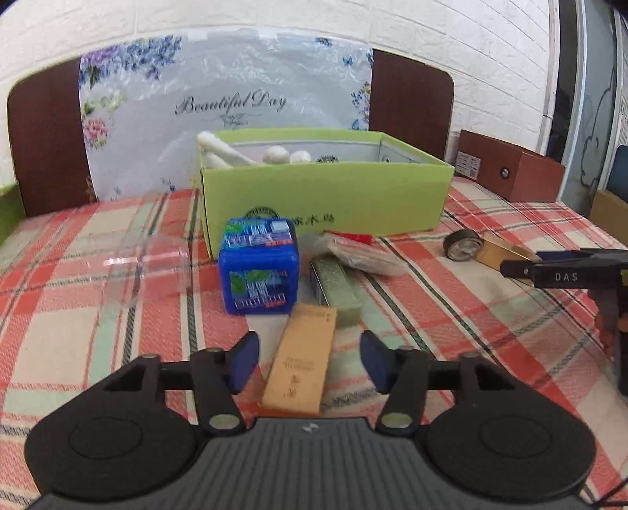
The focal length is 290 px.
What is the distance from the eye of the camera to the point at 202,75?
0.34 meters

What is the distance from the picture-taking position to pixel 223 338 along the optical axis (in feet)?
0.62

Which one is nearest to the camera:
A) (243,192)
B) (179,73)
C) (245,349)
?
(245,349)

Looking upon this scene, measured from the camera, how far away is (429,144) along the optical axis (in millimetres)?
534

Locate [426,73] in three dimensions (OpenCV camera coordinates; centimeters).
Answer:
(22.6, -37.4, 44.5)

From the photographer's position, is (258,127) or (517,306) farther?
(258,127)

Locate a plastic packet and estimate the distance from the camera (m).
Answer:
(361, 255), 0.220 m

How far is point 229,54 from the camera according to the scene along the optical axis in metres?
0.33

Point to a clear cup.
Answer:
(145, 267)

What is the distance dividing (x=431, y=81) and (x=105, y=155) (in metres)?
0.60

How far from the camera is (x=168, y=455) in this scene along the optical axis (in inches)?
1.75

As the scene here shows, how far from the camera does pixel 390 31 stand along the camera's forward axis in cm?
39.6

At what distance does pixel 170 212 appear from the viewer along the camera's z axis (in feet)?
1.11

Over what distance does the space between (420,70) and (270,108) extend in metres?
0.30

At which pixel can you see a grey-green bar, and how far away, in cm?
[334, 290], 20.6 cm

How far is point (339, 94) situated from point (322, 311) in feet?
1.31

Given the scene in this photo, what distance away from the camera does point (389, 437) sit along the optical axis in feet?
0.18

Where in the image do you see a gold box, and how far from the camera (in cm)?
[302, 361], 14.9 cm

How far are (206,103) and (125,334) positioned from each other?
0.35m

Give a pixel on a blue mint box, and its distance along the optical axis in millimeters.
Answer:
[259,271], 186 millimeters

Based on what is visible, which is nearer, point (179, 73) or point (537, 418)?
point (537, 418)

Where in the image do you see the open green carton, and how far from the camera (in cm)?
(326, 196), 26.0 cm

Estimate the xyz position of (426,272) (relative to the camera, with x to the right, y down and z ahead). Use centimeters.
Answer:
(11.2, 0.7, 26.7)
